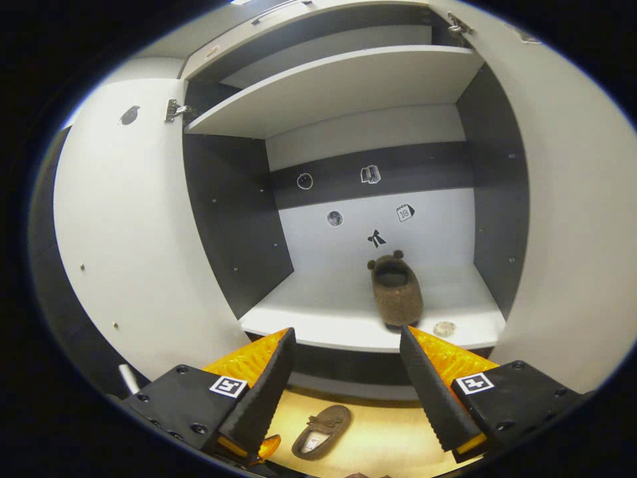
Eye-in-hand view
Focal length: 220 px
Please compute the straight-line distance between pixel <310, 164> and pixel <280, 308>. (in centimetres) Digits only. 39.0
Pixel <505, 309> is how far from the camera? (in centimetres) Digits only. 19.7
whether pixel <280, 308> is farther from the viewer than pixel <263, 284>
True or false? false
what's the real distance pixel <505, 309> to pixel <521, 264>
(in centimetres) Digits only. 9.2
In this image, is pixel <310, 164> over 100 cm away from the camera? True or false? false
